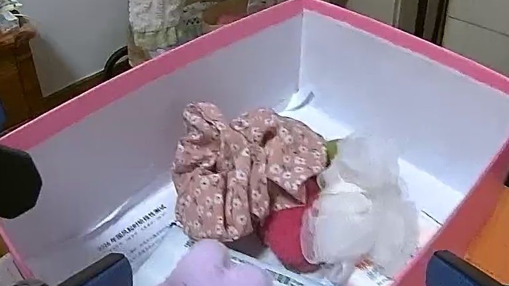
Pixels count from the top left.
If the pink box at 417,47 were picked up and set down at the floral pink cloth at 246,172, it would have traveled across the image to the left.
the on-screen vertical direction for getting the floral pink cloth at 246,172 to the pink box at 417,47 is up
